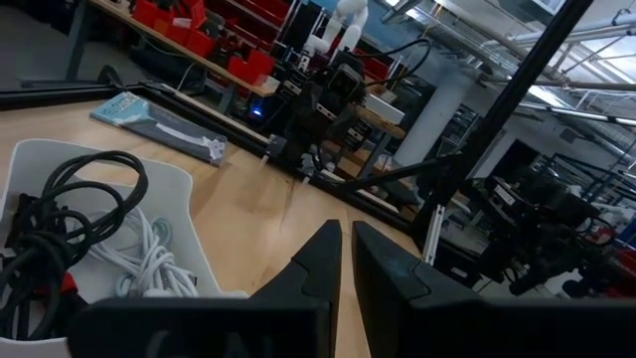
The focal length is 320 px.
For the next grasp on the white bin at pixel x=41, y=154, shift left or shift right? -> left
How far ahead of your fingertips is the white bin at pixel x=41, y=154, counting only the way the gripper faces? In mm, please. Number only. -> 161
